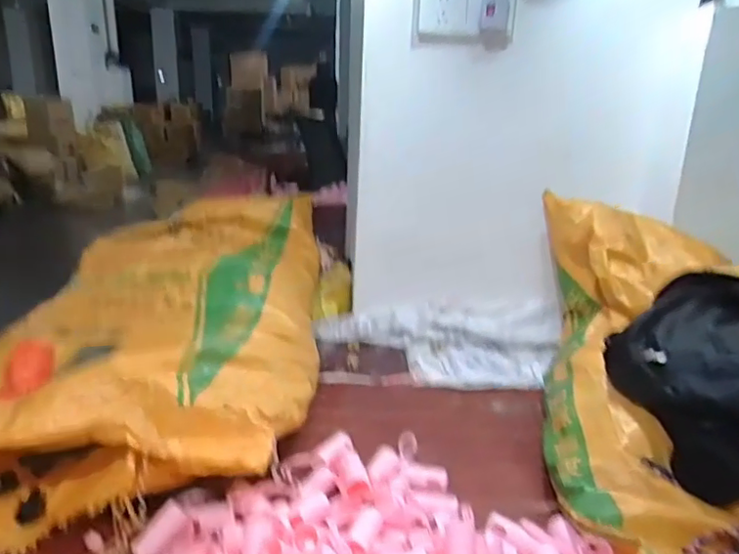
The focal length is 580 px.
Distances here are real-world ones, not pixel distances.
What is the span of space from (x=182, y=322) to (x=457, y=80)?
68.7 centimetres

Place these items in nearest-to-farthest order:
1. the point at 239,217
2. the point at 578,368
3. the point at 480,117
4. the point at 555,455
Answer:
1. the point at 555,455
2. the point at 578,368
3. the point at 480,117
4. the point at 239,217

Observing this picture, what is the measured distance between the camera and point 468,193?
3.961 ft

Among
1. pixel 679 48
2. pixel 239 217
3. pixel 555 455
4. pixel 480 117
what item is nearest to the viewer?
pixel 555 455

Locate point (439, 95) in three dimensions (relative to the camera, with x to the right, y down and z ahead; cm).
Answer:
(13.4, -35.3, 114.2)

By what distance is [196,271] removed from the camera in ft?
3.359

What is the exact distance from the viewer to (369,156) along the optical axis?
3.800ft

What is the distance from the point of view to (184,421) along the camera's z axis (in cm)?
65.4

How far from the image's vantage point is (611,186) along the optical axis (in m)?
1.138

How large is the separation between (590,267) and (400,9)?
574 mm

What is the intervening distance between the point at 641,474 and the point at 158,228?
40.39 inches

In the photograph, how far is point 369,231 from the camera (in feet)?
3.970

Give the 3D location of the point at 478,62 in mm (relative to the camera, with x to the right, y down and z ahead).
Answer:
(203, -404, 1111)

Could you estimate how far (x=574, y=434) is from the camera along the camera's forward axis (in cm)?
74.7

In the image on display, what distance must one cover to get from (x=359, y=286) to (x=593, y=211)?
0.479 meters

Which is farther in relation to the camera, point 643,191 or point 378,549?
point 643,191

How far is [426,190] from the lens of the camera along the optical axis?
1.207 meters

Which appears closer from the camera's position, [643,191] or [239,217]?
[643,191]

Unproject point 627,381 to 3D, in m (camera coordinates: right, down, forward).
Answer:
(0.318, 0.130, 0.738)

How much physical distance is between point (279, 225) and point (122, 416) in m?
0.692

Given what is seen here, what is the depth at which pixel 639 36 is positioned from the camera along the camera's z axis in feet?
3.411

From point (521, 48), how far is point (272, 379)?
2.472 ft

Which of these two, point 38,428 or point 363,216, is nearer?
point 38,428
